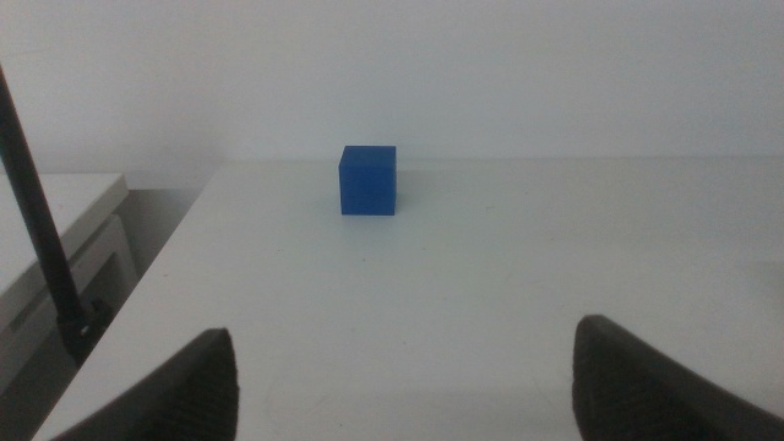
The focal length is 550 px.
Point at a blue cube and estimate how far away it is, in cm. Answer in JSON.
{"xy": [366, 180], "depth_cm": 51.4}
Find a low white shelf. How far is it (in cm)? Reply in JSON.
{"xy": [80, 205], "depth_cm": 55.5}
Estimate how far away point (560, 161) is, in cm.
64.5
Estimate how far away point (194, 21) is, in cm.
58.1
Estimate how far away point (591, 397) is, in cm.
11.0
